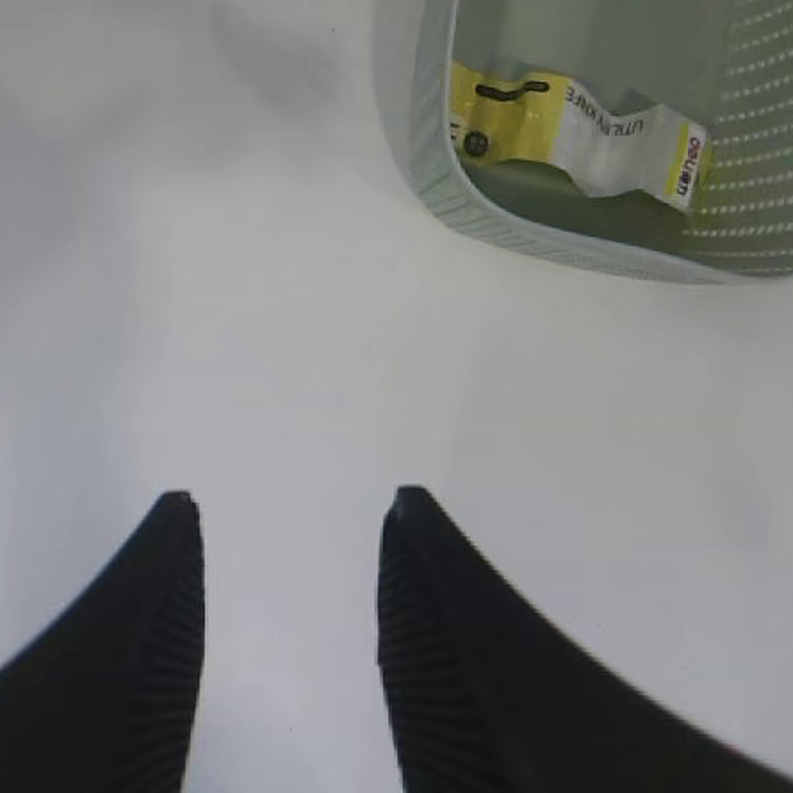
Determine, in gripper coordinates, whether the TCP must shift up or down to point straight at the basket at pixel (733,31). Move the gripper up.
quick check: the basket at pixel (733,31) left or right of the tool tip Going by the photo, right.
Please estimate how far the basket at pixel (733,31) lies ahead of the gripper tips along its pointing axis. The basket at pixel (733,31) is 30.2 centimeters ahead.
